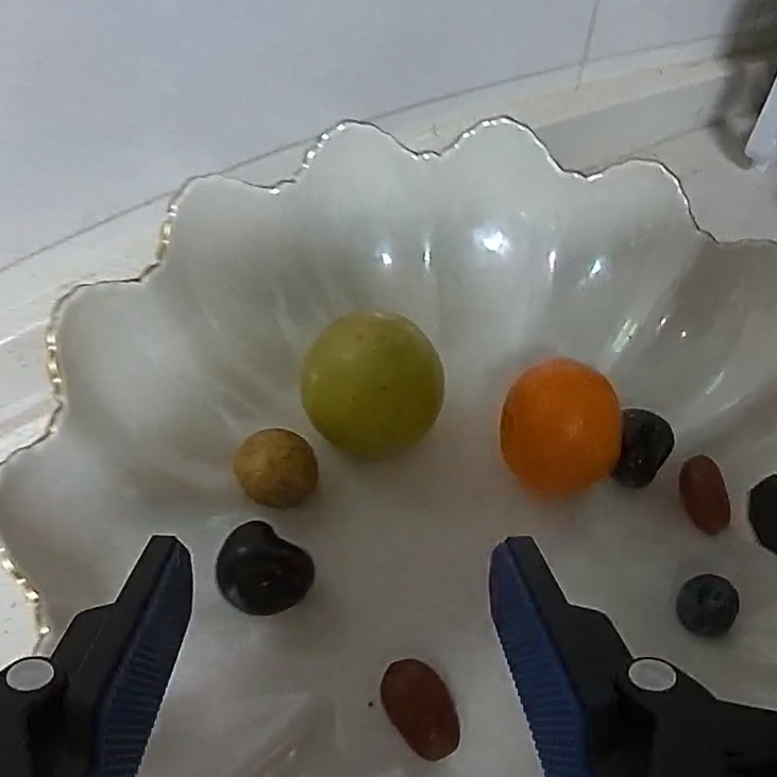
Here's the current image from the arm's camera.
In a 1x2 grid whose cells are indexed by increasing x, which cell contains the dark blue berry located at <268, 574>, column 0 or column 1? Column 0
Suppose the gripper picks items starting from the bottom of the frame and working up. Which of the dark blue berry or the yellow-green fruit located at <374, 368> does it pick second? The yellow-green fruit
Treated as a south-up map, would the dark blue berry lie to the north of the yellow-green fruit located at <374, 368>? Yes
